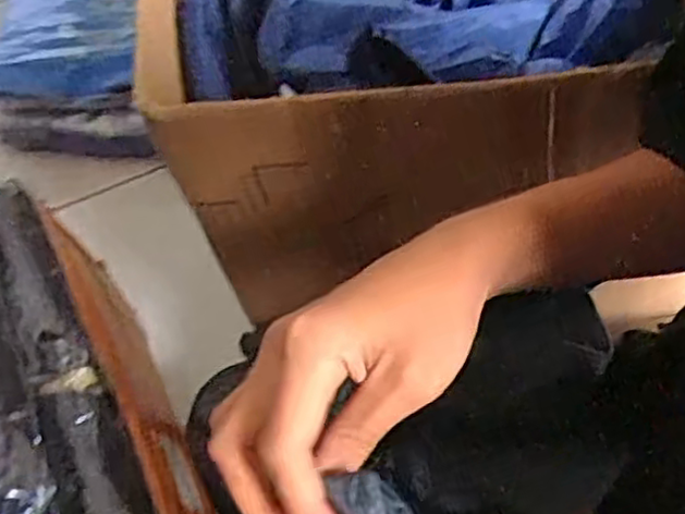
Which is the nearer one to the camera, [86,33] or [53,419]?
[53,419]

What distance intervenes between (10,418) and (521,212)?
0.318 m

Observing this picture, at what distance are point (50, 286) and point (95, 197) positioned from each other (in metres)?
0.345

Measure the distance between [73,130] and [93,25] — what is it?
0.117m

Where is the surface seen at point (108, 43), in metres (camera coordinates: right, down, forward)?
(-0.245, -0.228, 0.879)

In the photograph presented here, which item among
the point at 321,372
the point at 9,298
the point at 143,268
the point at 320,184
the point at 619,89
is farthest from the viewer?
the point at 143,268

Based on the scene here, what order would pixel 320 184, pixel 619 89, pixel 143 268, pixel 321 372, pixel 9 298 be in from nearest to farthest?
pixel 321 372 < pixel 619 89 < pixel 320 184 < pixel 9 298 < pixel 143 268

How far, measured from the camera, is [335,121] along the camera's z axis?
0.435m

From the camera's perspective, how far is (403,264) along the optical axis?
30.6cm

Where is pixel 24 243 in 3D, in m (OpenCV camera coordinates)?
(-0.214, -0.007, 0.560)

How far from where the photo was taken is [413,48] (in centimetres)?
54.9

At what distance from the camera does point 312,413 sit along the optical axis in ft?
0.882

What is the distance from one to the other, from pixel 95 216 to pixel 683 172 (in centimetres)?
65.9

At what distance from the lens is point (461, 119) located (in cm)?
43.4

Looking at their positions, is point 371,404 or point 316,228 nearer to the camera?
point 371,404

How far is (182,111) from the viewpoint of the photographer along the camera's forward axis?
0.434 meters

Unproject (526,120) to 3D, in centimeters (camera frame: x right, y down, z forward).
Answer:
(10.7, -7.9, 43.1)

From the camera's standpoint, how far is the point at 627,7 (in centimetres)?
57.8

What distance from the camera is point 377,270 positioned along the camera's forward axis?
0.305 metres

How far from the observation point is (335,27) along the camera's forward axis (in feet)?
1.705

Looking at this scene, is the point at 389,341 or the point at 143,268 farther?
the point at 143,268

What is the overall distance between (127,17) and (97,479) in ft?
1.984

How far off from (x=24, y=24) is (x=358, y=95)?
613mm
